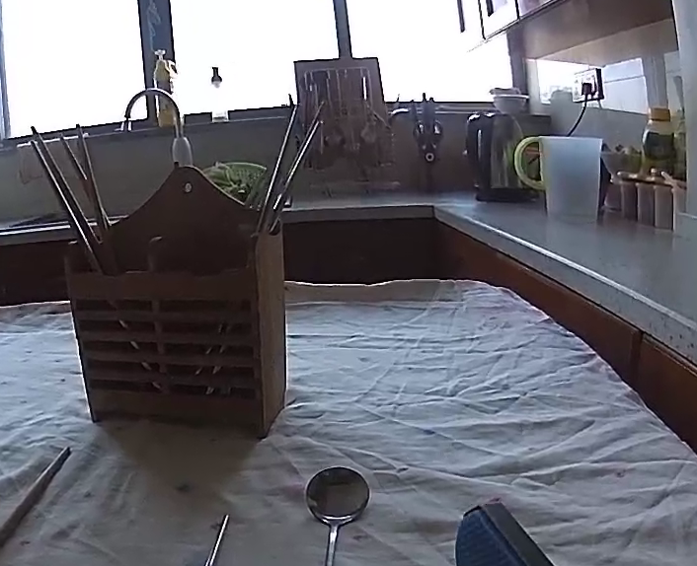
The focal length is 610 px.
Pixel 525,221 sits forty-four inches from the camera.
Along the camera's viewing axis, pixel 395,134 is seventy-one inches out.
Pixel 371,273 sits fifty-eight inches from the camera.
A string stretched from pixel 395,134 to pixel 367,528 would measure sixty-four inches.
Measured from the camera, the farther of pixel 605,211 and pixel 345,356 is pixel 605,211.
